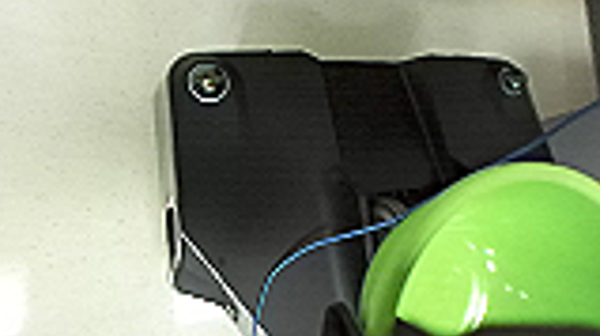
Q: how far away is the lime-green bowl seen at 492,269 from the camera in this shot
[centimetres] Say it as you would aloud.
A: sixteen centimetres
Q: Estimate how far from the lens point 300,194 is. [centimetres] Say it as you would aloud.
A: forty-five centimetres
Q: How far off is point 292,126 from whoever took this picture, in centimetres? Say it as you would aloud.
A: forty-eight centimetres
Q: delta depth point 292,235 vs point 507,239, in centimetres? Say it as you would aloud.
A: twenty-seven centimetres
